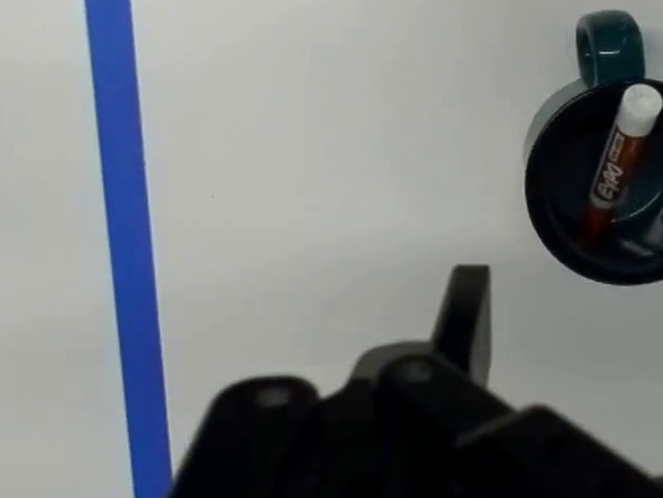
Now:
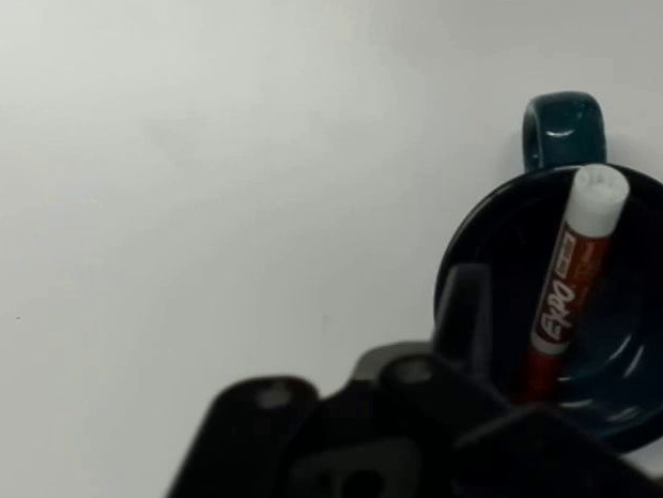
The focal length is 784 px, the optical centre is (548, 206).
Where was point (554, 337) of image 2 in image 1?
[607, 198]
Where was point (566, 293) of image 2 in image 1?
[616, 171]
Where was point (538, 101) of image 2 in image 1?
[589, 19]
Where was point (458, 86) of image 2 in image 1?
out of view
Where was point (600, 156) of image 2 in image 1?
[641, 71]
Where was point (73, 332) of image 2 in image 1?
[250, 198]
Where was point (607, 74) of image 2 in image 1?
out of view
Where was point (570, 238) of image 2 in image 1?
[620, 136]
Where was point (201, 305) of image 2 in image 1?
[340, 175]
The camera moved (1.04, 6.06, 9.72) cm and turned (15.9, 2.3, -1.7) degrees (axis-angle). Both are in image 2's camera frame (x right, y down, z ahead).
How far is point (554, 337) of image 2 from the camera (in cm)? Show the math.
In image 1: (607, 198)
Lens distortion: small
Without the rotation = (607, 198) rotated by (-15.9, -2.3, 1.7) degrees = (574, 422)
Disparity in y = 422 - 337 = 85 px
Pixels from centre = 422 - 206 = 216 px
Depth = (focal length * move down - pixels from centre * move ahead) / disparity = (784 * 6.06 - 216 * 9.72) / 85 = (4751.04 - 2099.52) / 85 = 2651.52 / 85 = 31.2 cm
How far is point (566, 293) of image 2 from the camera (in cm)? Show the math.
In image 1: (616, 171)
Lens distortion: small
Without the rotation = (616, 171) rotated by (-15.9, -2.3, 1.7) degrees = (583, 393)
Disparity in y = 393 - 293 = 100 px
Pixels from centre = 393 - 206 = 187 px
Depth = (focal length * move down - pixels from centre * move ahead) / disparity = (784 * 6.06 - 187 * 9.72) / 100 = (4751.04 - 1817.64) / 100 = 2933.4 / 100 = 29.3 cm
